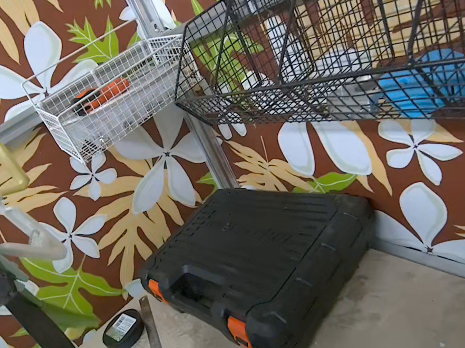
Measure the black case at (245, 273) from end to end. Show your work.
Physical size ≈ 26.5 cm
Endpoints: (215, 326), (293, 192)
Apparent size = √((293 - 215)² + (326 - 192)²) = 155 px
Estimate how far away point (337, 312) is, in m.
0.500
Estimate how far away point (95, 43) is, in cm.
70.2
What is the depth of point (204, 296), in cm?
58.8
